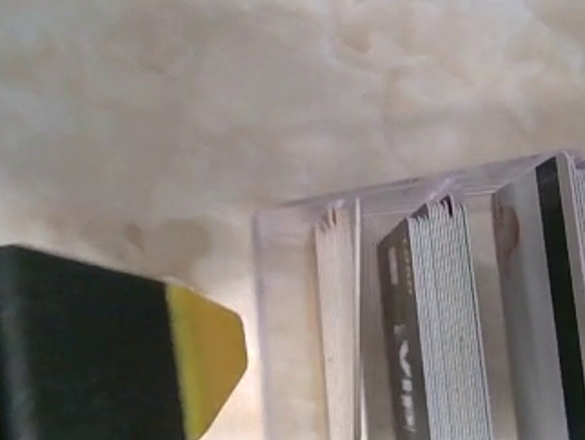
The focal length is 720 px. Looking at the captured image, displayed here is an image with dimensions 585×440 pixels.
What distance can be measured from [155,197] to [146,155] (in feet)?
0.060

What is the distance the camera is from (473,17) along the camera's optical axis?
26.1 cm

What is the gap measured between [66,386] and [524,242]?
11.9cm

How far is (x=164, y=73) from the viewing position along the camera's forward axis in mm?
300

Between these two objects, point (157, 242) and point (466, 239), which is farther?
point (157, 242)

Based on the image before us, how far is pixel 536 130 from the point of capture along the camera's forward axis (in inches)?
9.75

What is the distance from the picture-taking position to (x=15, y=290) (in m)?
0.140

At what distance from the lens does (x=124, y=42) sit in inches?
12.17

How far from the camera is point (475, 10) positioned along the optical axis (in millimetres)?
262

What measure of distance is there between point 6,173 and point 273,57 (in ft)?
0.419

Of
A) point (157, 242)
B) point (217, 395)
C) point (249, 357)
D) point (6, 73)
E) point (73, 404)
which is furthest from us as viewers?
point (6, 73)

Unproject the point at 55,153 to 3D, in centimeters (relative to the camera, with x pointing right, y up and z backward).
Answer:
(-10.0, 2.8, -31.1)

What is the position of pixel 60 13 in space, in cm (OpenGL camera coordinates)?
(-10.1, 9.0, -32.2)

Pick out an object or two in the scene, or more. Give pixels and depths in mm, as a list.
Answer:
- credit cards (427, 326): 181 mm

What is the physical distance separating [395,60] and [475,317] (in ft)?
0.406

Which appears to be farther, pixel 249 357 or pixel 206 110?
pixel 206 110

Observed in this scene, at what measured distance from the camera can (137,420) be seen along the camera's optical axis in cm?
15.0

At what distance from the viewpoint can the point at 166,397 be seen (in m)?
0.154
